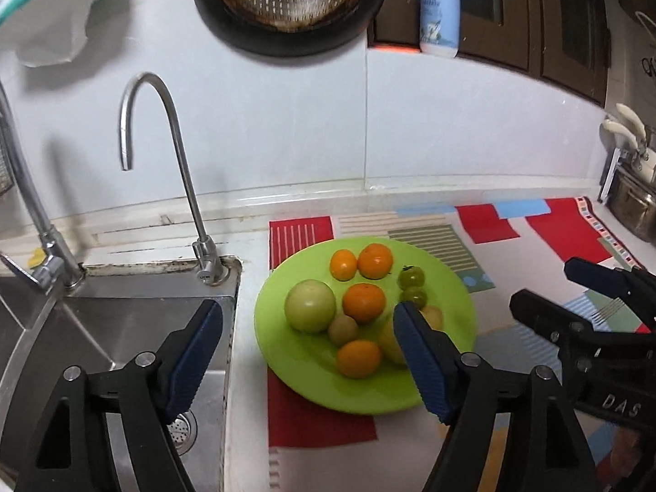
Prompt: For a narrow frame that holds only half the photo, left or right, which half should go in so the soap bottle located at (x=436, y=35) is excluded?
Response: left

Prompt: Going sideways from the right border of the picture to the large green round fruit located at (x=309, y=306), would the path cross the soap bottle located at (x=436, y=35)'s horizontal position?
Response: yes

